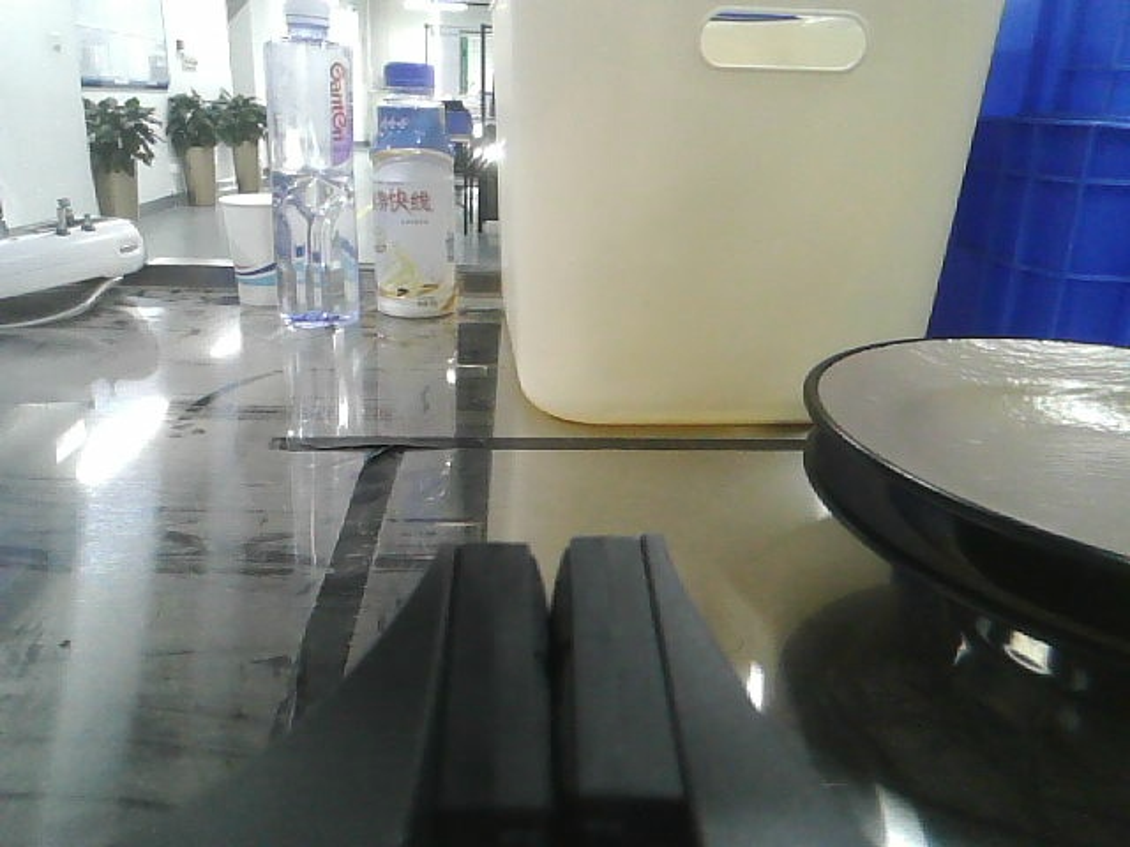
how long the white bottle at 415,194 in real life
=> ~16.0 centimetres.
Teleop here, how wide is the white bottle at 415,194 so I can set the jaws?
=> ~6.0 centimetres.
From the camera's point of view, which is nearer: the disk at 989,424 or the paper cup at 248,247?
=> The disk.
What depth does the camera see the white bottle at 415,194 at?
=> ~64.5 centimetres.
